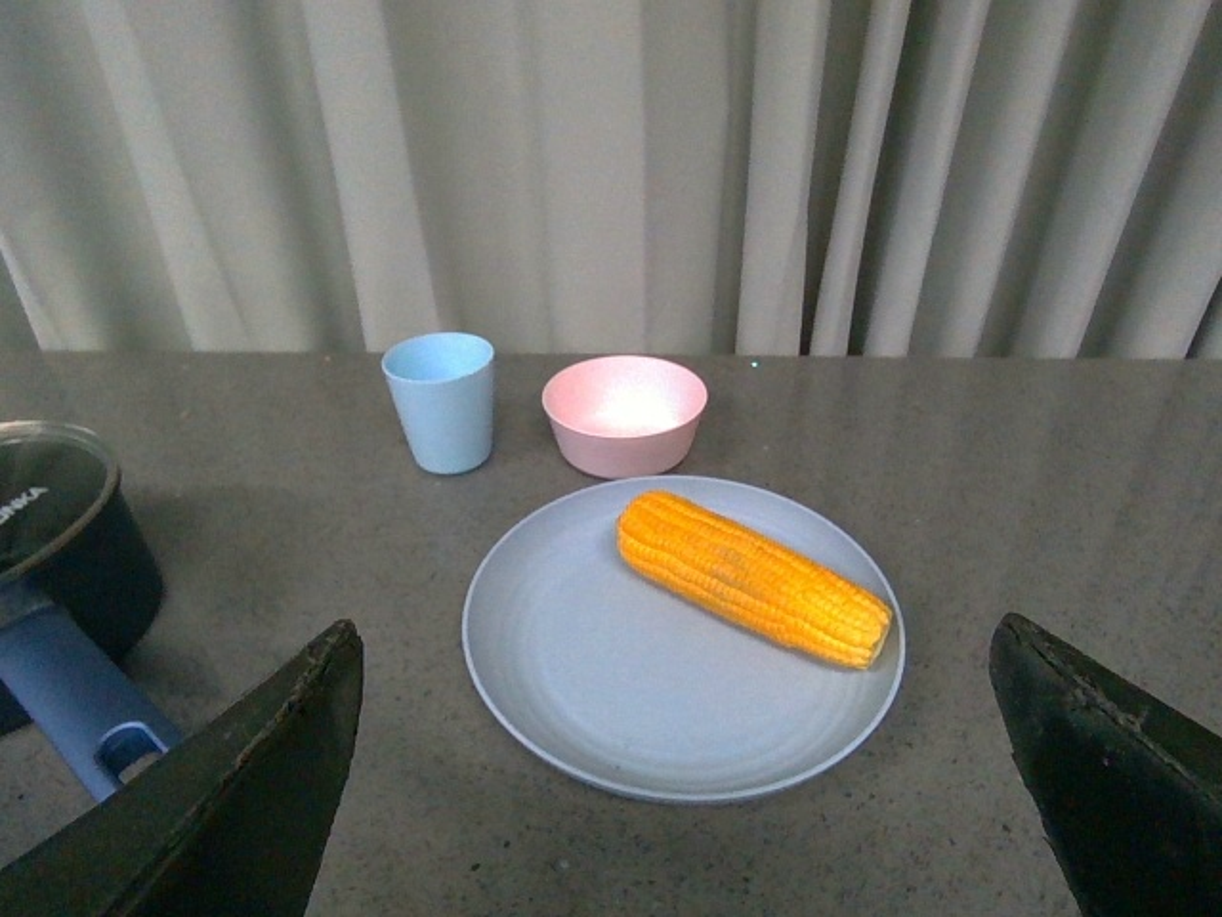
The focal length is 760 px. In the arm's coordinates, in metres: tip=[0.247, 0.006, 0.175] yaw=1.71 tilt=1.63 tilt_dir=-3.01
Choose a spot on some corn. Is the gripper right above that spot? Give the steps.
Corn: at (715, 562)
Going straight down, the gripper lands: below the picture
Offset right in the picture ≈ 0.042 m
Offset up in the picture ≈ 0.256 m
Picture right, in the arm's axes = (cos(yaw), sin(yaw)) = (cos(1.71), sin(1.71)) = (-0.139, 0.990)
Picture up, in the arm's axes = (-sin(yaw), cos(yaw)) = (-0.990, -0.139)
Move = offset right × picture right + offset up × picture up = 0.042 × (-0.139, 0.990) + 0.256 × (-0.990, -0.139) = (-0.259, 0.006) m
New position = tip + move = (0.247, 0.006) + (-0.259, 0.006) = (-0.012, 0.012) m
Distance to move = √((-0.259)² + 0.006²) = 0.259 m
Lined up (within 0.02 m)? 0.259 ≥ 0.02, so no
